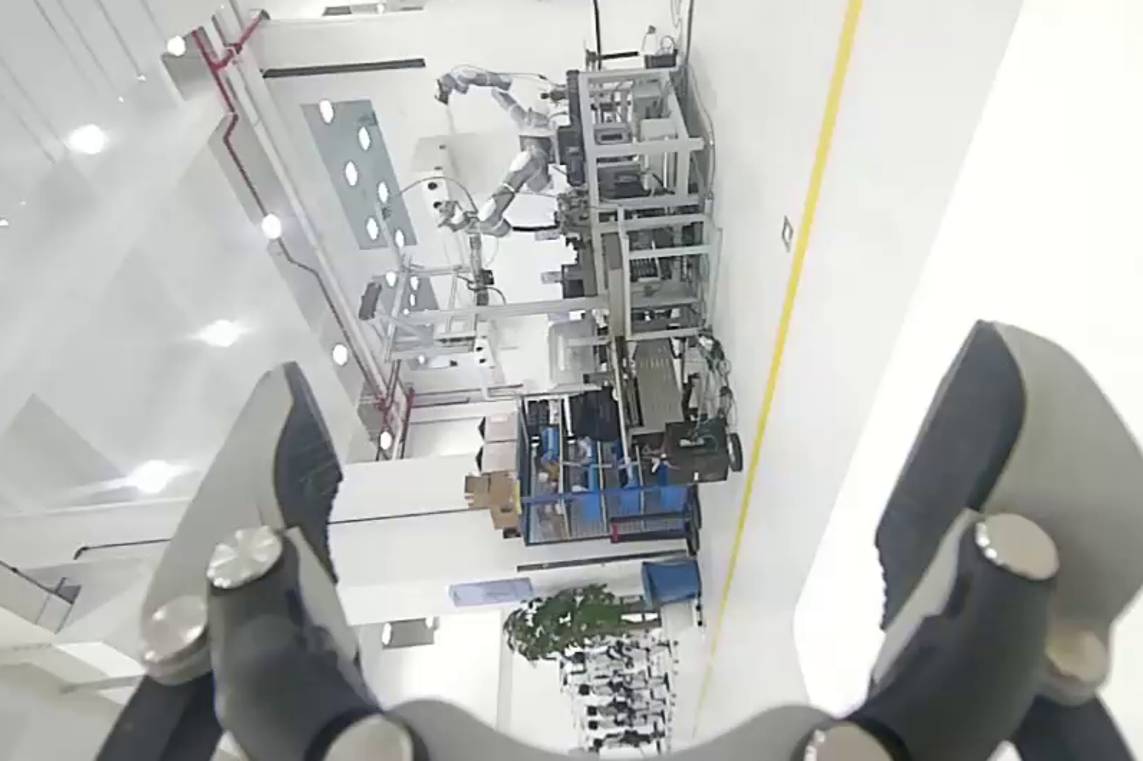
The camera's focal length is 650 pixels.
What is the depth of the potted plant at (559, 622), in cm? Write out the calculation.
Physical span ≈ 120.4 cm
Opposite edges: (507, 642), (628, 597)
Span in the image = √((628 - 507)² + (642 - 597)²) = 129 px
Depth = focal length · physical span / span in the image = 650 · 120.4 / 129 = 606.7 cm
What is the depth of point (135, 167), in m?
4.952
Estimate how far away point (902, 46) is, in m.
1.778
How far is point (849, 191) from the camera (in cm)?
219.4
